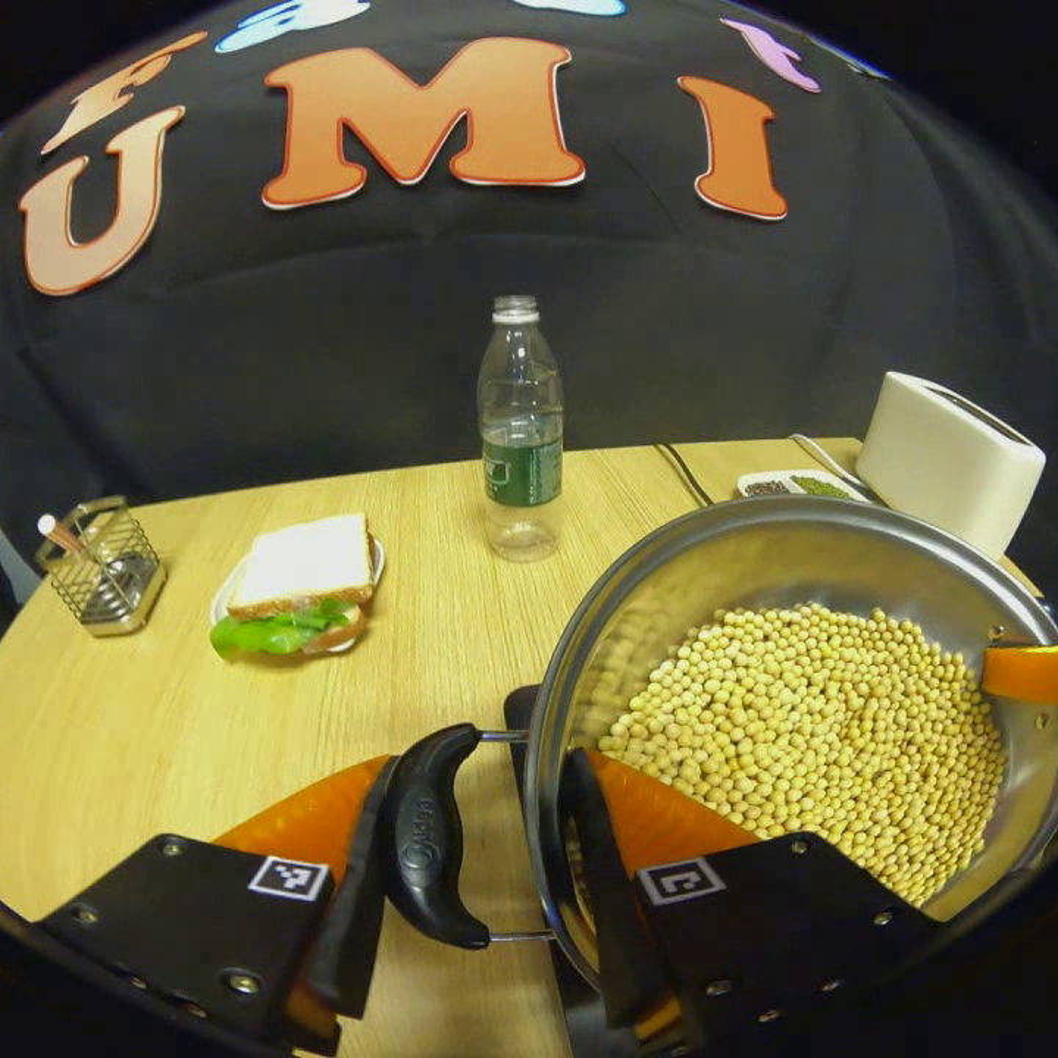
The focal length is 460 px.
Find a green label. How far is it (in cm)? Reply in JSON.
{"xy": [517, 468], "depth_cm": 30.7}
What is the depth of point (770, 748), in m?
0.148
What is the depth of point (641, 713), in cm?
17.8
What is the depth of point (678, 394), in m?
0.503
